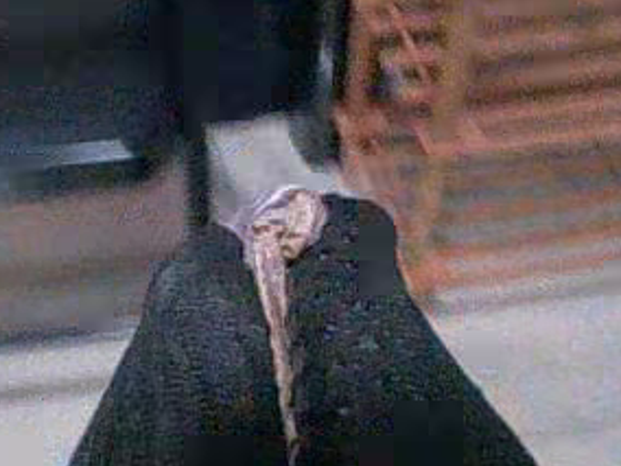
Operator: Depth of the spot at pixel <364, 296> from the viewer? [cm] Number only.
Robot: 8
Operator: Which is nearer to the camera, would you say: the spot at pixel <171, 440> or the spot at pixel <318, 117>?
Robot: spot at pixel <171, 440>
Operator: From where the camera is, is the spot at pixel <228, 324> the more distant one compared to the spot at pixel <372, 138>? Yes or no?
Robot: no
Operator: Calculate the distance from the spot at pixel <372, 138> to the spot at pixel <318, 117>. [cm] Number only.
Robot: 7
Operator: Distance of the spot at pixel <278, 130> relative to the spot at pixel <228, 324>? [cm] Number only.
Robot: 100
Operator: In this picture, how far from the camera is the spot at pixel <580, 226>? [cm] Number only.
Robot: 98
